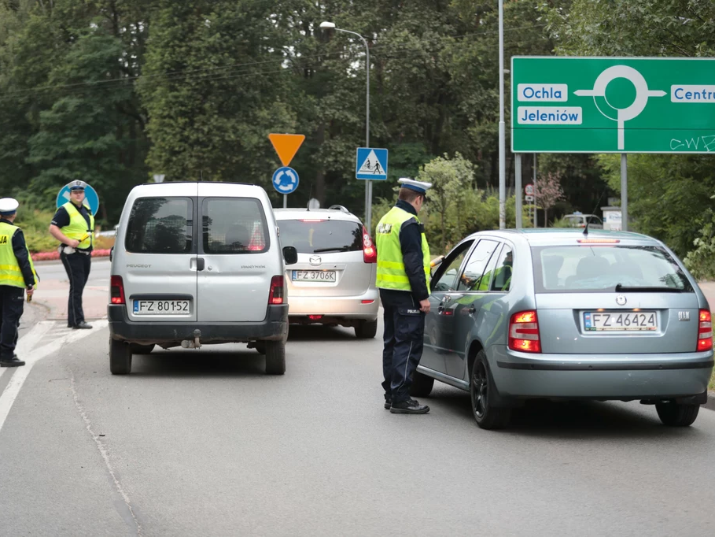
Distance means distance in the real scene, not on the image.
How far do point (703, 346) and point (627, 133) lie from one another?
7.97 metres

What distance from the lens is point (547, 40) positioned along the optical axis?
48283mm

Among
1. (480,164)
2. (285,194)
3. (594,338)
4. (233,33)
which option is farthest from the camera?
(480,164)

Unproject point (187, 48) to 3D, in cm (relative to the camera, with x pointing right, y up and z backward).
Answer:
(-801, 1037, -5419)

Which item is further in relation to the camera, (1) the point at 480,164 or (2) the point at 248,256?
(1) the point at 480,164

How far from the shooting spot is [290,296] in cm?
1439

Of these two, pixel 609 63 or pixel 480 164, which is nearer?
pixel 609 63

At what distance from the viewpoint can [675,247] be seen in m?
25.0

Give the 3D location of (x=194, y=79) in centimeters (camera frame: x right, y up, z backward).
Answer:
(-765, 885, -5397)

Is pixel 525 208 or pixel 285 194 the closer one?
pixel 285 194

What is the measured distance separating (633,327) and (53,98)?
211 ft

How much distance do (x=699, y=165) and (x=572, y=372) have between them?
57.9 ft

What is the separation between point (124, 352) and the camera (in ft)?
36.7

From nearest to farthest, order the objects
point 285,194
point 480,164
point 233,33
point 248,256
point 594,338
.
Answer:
point 594,338, point 248,256, point 285,194, point 233,33, point 480,164

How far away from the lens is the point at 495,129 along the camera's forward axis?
54.6 meters

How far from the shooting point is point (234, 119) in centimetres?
5467

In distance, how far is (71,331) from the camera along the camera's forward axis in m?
15.9

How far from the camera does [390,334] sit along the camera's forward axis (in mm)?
9182

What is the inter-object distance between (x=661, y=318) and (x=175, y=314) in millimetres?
4912

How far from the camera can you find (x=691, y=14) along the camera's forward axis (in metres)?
20.3

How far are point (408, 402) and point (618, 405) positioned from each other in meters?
1.91

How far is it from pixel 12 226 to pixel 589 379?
687cm

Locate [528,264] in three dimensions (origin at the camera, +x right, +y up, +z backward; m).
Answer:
(1.20, 0.02, -8.10)
